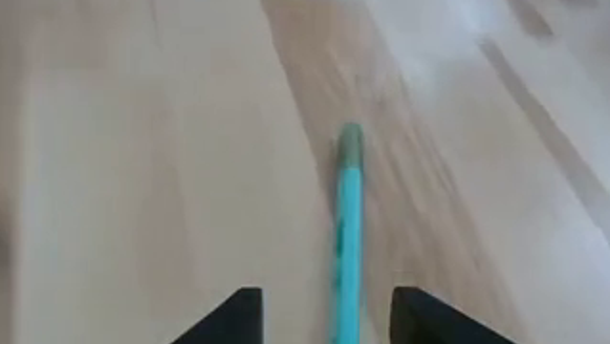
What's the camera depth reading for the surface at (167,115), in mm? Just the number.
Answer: 200
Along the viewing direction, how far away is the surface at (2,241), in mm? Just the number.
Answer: 155
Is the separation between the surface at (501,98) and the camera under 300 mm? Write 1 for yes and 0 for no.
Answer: 1
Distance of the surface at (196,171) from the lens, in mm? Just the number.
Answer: 187
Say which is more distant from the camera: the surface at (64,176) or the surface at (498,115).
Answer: surface at (498,115)
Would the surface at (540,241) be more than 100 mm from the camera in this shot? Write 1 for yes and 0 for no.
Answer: 1
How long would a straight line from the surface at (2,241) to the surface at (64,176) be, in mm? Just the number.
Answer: 27
